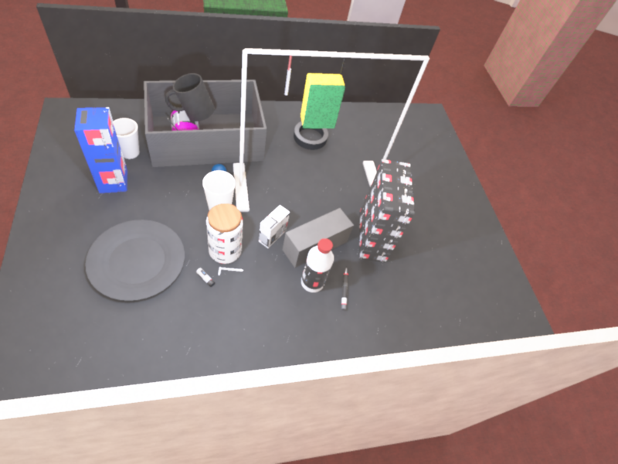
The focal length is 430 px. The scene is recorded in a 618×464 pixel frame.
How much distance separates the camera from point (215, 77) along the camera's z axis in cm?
150.9

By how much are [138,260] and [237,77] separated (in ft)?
2.738

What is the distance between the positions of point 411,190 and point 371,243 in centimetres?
15.9

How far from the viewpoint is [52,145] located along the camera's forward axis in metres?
1.130

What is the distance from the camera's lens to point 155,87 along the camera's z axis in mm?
1163

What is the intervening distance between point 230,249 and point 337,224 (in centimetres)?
26.3

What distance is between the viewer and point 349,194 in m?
1.191

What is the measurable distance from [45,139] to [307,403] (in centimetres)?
98.0

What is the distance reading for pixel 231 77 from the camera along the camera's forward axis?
152.0 cm

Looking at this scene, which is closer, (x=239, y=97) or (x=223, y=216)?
(x=223, y=216)

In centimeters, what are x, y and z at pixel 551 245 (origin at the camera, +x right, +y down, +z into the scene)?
(123.6, 6.9, 216.9)

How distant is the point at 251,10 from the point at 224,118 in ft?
3.806

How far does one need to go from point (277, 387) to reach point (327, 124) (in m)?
0.594

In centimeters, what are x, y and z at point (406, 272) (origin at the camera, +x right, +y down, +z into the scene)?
(24.6, 10.2, 107.4)

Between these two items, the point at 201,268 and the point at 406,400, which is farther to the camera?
the point at 201,268

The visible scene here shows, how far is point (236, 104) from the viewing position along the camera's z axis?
1270 mm

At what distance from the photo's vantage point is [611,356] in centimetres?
77.8

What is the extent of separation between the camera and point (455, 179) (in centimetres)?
128.7

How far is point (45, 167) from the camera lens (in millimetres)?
1087

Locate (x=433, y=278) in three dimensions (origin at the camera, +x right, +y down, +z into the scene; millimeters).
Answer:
(315, 118, 1076)

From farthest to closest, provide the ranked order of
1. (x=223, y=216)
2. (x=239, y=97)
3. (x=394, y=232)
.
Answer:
1. (x=239, y=97)
2. (x=394, y=232)
3. (x=223, y=216)

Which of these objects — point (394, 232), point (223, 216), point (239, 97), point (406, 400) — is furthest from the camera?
point (239, 97)
